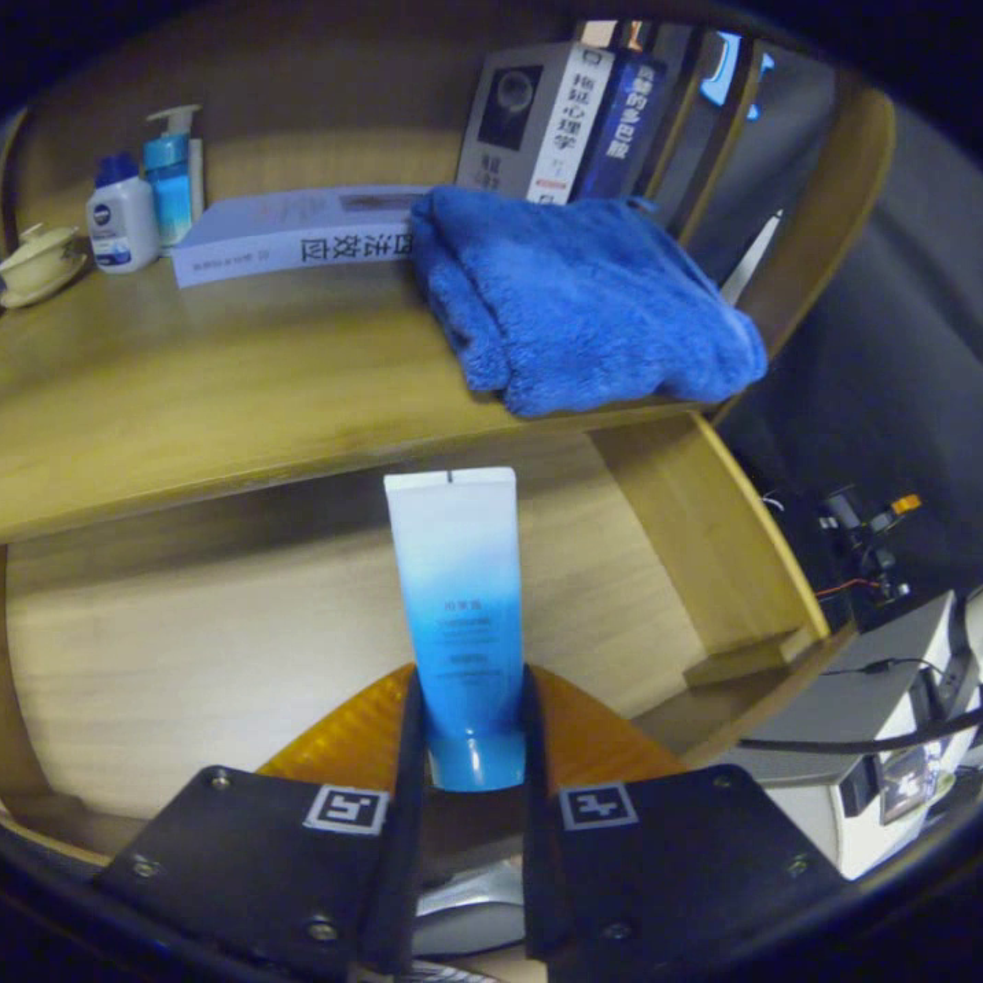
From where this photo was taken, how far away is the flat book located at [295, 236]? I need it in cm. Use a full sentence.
The range from the camera to the flat book located at [295, 236] is 22.1cm.

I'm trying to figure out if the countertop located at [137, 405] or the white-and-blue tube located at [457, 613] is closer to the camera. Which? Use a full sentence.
Measured from the camera, the closer of the countertop located at [137, 405] and the white-and-blue tube located at [457, 613] is the white-and-blue tube.

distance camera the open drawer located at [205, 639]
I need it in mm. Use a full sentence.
In this image, the depth of the open drawer located at [205, 639] is roughly 218mm.

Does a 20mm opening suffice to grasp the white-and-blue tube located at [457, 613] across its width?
No

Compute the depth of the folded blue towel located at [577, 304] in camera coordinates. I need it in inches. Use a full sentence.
The range from the camera to the folded blue towel located at [577, 304] is 6.5in.

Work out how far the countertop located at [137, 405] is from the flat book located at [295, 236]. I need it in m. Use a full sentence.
distance from the countertop located at [137, 405] to the flat book located at [295, 236] is roughly 0.161m

